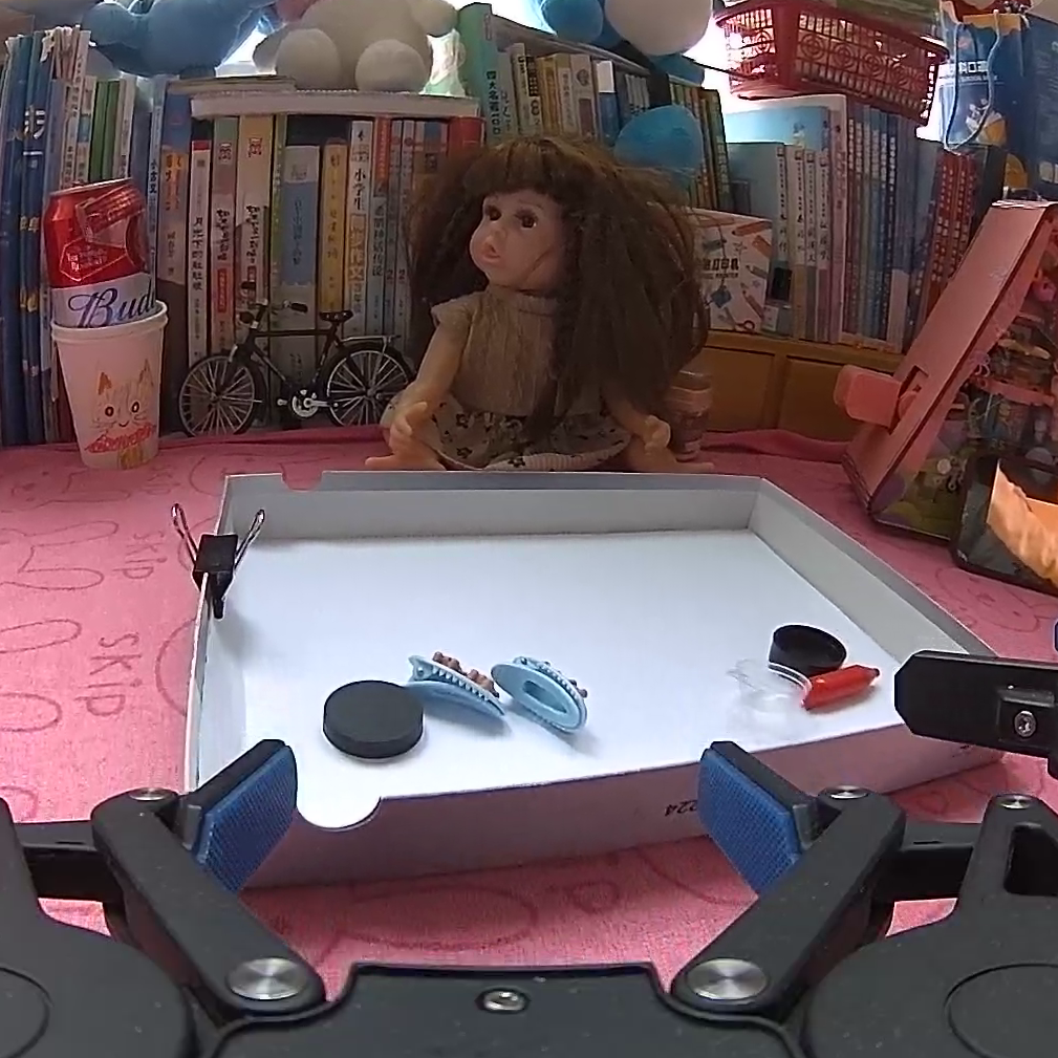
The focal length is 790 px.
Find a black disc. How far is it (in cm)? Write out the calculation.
Position in the image: (370, 718)
Opposite edges: (323, 720), (423, 720)
Apparent span = 423 - 323 = 100 px
Actual span ≈ 3.3 cm
Depth = focal length × actual span / apparent span = 790 × 3.3 / 100 = 26.1 cm
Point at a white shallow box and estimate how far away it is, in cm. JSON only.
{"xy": [644, 586], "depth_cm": 37.6}
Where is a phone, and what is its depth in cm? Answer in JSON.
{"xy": [1040, 530], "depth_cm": 42.4}
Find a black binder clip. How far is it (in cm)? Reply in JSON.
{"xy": [213, 558], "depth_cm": 28.4}
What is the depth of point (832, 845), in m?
0.084
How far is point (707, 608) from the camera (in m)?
0.362
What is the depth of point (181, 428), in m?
0.524
